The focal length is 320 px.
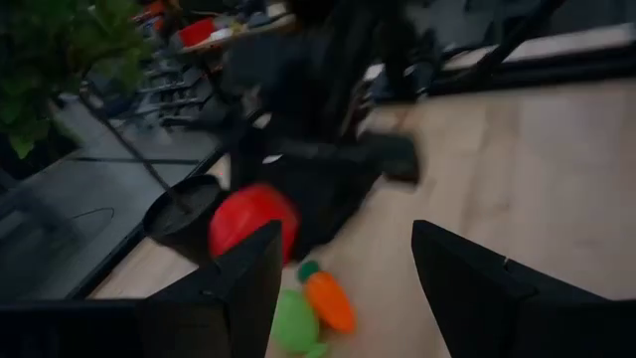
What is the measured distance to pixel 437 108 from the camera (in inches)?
23.27

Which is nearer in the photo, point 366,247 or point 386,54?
point 366,247

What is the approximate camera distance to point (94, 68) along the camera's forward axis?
0.34 metres

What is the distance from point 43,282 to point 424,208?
9.851ft

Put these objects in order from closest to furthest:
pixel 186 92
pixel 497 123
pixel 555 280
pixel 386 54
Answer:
pixel 555 280, pixel 497 123, pixel 386 54, pixel 186 92

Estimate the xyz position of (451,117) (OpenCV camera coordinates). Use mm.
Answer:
(227, -112, 553)

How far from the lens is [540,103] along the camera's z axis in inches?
19.71

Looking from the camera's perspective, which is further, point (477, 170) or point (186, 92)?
point (186, 92)

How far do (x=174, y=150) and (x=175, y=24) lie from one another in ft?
4.22

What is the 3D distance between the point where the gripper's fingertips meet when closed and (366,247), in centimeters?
30.4

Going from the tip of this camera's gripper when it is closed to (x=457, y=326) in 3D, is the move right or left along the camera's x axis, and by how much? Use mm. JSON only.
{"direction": "right", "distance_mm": 24}

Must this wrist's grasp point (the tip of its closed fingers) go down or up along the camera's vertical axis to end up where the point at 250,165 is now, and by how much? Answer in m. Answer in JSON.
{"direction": "up", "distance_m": 0.033}

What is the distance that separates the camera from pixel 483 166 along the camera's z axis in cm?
44.0

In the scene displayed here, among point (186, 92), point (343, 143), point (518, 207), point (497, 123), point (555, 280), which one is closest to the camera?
point (555, 280)

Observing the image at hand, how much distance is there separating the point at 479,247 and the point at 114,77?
0.41 metres

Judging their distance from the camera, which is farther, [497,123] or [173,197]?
[497,123]

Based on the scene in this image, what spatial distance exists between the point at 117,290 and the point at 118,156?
13.148ft

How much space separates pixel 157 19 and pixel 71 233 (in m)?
2.13

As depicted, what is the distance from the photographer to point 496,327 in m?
0.06

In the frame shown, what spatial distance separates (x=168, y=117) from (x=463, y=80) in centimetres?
405.0

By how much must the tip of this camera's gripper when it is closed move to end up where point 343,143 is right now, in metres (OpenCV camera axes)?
(0.005, -0.045, 0.105)

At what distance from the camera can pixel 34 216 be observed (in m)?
3.08

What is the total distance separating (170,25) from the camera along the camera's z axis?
3094 mm

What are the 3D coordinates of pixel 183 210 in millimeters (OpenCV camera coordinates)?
(-190, 38, 444)

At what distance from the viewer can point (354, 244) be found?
413 millimetres

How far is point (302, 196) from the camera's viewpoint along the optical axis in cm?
22.6

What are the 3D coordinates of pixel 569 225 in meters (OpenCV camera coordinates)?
(0.262, 0.045, 0.334)
